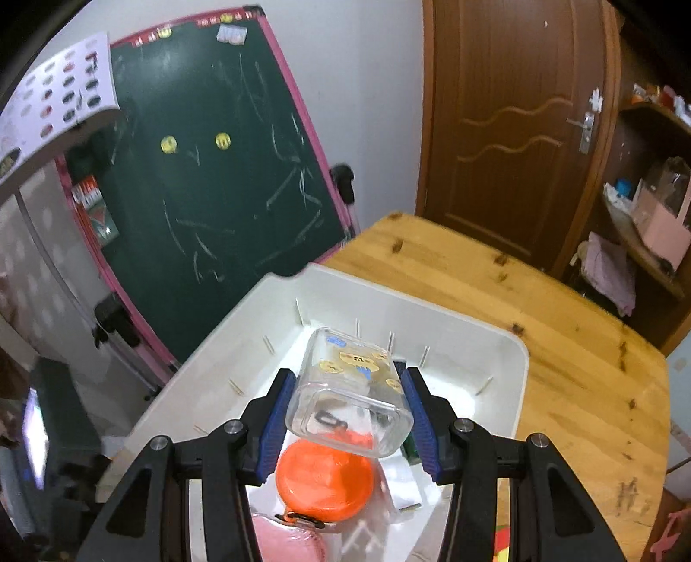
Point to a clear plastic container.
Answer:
(347, 396)

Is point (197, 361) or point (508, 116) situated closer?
point (197, 361)

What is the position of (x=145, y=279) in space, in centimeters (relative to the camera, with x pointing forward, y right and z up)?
(35.7, -34.9, 4.6)

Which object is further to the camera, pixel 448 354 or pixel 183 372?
pixel 448 354

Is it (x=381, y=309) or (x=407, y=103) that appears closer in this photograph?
(x=381, y=309)

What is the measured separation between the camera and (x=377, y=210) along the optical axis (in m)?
1.210

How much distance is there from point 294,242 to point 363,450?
50.8 cm

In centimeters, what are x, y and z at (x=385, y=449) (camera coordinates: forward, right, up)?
(9.6, 1.5, -5.8)

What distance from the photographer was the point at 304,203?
0.540m

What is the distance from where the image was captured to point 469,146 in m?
1.032

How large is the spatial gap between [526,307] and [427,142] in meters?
1.200

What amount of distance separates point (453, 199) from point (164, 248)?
1.362 metres

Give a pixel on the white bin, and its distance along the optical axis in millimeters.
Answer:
(429, 329), 233 millimeters

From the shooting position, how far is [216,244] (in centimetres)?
43.6

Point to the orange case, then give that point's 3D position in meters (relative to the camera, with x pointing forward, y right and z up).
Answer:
[326,480], at (0.164, -0.017, -0.127)

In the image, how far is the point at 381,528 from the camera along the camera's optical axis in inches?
6.58

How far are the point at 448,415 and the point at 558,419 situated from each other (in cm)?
25.4

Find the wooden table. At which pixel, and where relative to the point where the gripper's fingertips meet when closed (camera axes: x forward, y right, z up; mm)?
[561,311], offset (183, 322, 27)

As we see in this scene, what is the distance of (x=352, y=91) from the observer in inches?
28.17

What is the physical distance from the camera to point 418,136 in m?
1.134

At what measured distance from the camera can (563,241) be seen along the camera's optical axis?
37.48 inches
